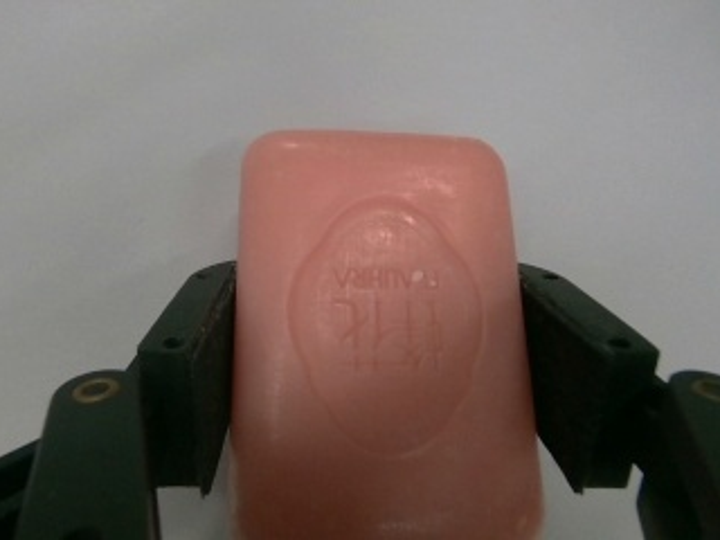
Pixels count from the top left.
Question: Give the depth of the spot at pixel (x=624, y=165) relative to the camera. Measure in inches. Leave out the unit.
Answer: 5.2

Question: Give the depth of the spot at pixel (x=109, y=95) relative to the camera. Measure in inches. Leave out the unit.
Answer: 4.6

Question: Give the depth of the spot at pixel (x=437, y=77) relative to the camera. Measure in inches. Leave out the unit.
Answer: 5.2

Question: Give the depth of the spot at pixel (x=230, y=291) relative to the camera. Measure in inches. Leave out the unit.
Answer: 3.3

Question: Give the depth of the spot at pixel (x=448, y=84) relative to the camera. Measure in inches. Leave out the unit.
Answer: 5.2

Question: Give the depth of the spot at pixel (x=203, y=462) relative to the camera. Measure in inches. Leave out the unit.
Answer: 2.8

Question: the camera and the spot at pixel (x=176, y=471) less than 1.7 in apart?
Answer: no

